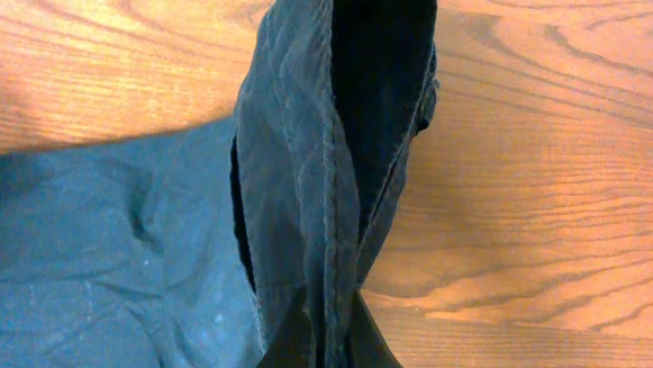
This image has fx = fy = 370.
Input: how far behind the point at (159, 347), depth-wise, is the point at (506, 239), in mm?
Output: 44
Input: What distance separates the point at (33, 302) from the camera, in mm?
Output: 272
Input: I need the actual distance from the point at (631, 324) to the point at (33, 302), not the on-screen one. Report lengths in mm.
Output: 490
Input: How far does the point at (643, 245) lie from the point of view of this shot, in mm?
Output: 331
